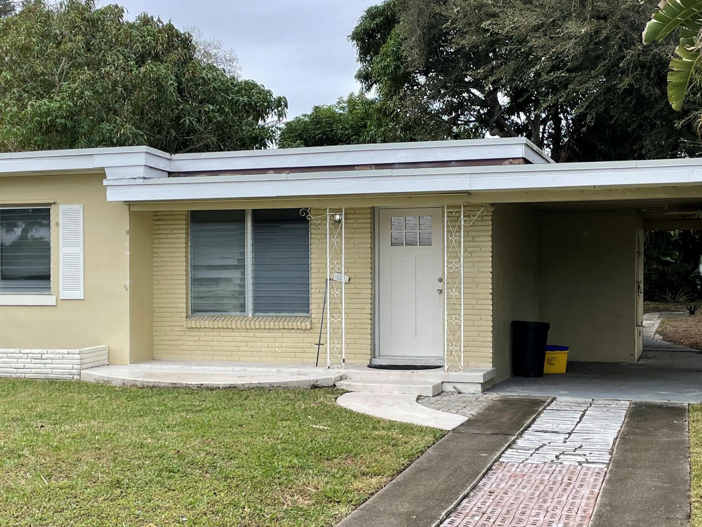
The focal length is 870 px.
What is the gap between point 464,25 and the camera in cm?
2078

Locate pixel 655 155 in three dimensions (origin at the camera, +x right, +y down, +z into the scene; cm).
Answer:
(688, -245, 2016)

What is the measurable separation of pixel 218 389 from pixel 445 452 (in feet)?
13.6

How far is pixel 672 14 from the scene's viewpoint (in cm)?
942

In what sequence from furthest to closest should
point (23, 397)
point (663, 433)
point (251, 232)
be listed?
point (251, 232)
point (23, 397)
point (663, 433)

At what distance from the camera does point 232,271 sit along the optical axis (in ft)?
44.0

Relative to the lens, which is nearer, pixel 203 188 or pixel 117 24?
pixel 203 188

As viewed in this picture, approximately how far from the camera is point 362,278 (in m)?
12.8

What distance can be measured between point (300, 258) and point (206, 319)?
178cm

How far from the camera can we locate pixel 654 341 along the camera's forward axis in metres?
20.1

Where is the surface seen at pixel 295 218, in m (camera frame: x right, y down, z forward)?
(-0.85, -0.68, 13.23)

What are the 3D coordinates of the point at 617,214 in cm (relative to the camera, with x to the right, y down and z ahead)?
(467, -86, 1556)

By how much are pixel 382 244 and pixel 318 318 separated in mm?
1449

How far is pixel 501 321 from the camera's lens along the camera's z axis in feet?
41.9

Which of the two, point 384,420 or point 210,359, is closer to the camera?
point 384,420

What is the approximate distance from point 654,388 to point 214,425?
21.3ft

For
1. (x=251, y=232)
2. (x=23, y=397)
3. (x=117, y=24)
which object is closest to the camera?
(x=23, y=397)

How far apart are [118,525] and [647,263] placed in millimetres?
27889

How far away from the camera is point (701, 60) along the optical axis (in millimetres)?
9788

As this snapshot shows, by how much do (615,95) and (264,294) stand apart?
10129 millimetres

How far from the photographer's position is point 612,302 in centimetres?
1562

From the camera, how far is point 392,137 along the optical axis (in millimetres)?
23753

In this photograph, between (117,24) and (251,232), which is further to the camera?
(117,24)
